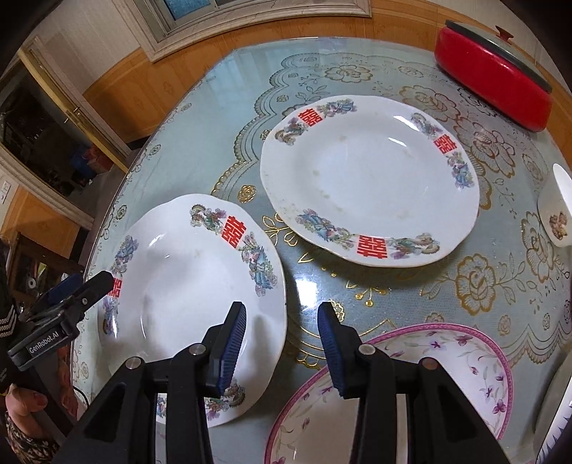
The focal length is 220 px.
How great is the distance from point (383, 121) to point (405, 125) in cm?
2.5

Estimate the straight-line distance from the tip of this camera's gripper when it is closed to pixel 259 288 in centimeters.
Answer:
2.5

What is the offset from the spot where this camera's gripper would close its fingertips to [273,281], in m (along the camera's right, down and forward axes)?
(-0.006, -0.016, 0.010)

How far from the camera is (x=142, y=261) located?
7.47 inches

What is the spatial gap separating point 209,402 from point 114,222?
287 millimetres

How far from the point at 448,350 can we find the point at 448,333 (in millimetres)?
18

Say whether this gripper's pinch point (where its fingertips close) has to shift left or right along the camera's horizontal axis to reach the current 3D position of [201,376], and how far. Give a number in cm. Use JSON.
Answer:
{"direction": "left", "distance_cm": 3.0}

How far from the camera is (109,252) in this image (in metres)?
0.24

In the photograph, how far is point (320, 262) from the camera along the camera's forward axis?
0.18m

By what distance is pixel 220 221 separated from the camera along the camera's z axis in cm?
17.1

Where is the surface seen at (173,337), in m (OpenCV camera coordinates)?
(-0.096, 0.079, 0.168)

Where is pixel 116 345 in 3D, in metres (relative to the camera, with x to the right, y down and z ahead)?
(-0.159, 0.093, 0.152)

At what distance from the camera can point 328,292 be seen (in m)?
0.17

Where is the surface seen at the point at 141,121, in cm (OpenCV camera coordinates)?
(-131.8, -120.5, 150.8)

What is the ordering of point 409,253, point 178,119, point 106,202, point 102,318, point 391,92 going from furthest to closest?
point 106,202 → point 178,119 → point 391,92 → point 102,318 → point 409,253

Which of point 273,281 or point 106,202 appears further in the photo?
point 106,202

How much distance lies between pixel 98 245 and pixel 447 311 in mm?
442

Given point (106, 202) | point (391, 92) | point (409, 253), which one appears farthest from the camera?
point (106, 202)

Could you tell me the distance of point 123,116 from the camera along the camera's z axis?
1408 millimetres

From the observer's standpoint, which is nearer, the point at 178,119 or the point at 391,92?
the point at 391,92

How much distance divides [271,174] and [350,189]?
0.233ft

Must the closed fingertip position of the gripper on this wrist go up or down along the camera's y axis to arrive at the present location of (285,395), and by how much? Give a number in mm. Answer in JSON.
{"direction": "down", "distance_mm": 77}

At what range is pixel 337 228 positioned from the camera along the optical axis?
15.2cm

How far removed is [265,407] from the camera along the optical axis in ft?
0.47

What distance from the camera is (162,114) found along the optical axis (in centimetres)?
143.3

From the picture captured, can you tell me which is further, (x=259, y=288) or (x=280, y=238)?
(x=280, y=238)

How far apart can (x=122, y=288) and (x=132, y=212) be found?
0.13 m
